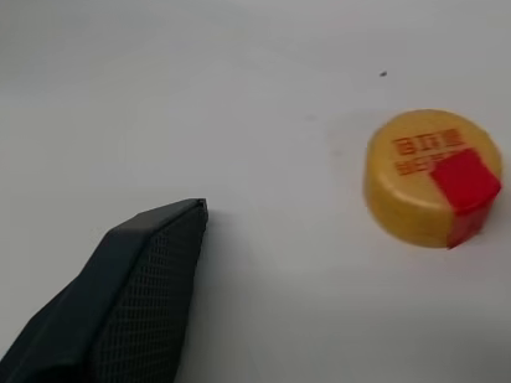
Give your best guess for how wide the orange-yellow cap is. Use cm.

2.6 cm

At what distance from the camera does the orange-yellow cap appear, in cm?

9.7 cm

